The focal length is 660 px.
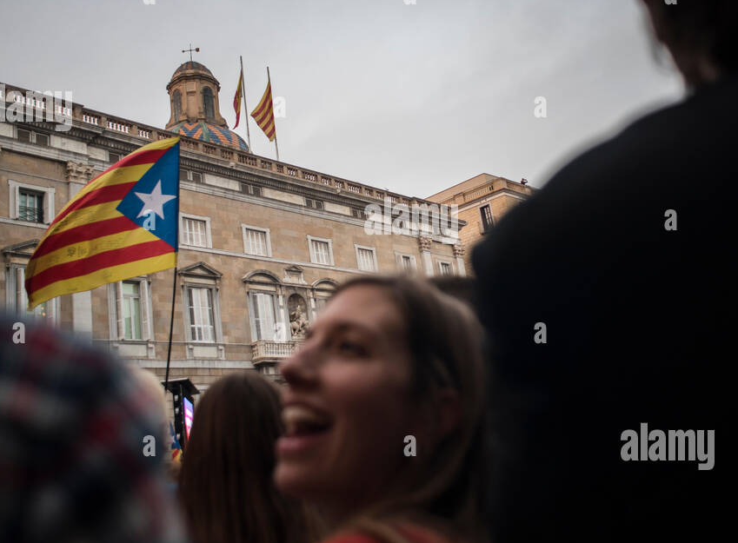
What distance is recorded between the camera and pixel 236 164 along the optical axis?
19650 millimetres

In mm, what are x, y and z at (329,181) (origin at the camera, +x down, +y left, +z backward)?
(-2801, 1216, -20580)

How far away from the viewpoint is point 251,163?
2003 cm

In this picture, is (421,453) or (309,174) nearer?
(421,453)

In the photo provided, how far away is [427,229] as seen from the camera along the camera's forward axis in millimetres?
17747

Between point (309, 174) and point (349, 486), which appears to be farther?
point (309, 174)

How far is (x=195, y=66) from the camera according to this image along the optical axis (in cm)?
4279

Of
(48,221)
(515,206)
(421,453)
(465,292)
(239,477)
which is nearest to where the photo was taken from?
(515,206)

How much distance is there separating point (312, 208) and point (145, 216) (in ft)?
44.2

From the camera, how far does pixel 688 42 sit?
1305 millimetres

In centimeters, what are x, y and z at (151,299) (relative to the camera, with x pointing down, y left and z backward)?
(76, 591, -1853)

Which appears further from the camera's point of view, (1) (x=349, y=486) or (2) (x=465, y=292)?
(2) (x=465, y=292)

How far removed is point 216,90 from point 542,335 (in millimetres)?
45408

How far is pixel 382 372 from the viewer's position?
4.91ft

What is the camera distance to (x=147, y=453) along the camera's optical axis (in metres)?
0.71

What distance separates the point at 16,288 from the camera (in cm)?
1649

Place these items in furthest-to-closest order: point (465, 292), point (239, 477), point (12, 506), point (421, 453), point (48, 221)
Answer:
point (48, 221), point (239, 477), point (465, 292), point (421, 453), point (12, 506)

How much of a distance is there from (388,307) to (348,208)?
18969 mm

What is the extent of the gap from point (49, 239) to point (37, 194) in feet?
39.2

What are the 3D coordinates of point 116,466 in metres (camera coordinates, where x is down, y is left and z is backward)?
(0.19, 0.24, -0.66)

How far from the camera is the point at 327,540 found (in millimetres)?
1311

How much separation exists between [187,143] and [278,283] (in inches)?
193

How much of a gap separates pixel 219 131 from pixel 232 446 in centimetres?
4160
